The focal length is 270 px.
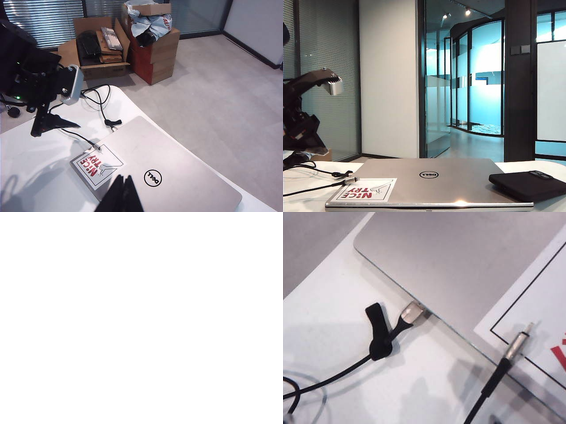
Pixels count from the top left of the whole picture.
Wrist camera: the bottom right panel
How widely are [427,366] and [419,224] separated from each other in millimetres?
111

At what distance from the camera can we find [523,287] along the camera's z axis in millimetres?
179

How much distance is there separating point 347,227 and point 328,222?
120 mm

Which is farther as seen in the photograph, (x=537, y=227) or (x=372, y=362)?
(x=372, y=362)

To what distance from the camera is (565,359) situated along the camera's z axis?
16.1 centimetres

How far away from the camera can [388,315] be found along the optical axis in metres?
0.228

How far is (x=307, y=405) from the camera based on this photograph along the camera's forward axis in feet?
0.752

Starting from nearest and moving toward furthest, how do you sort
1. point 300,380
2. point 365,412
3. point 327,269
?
point 365,412
point 300,380
point 327,269

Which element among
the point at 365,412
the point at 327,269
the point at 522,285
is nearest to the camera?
the point at 522,285

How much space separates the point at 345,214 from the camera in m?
1.192

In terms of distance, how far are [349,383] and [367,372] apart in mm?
18

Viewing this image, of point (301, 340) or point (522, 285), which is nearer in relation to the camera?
point (522, 285)

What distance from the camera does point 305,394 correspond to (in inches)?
9.16

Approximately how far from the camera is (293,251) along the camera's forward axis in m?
1.240

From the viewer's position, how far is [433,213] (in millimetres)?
216

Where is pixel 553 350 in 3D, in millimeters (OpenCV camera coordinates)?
(75, 19, 164)

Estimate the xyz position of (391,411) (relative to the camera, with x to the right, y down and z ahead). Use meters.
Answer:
(-0.025, 0.070, 0.205)

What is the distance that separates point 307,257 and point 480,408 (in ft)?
3.959

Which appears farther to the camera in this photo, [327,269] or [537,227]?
[327,269]

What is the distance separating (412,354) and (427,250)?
81mm

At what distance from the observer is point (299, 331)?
253 mm

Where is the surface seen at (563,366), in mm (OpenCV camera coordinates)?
(79, 27, 161)

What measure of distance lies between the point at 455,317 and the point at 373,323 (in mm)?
73
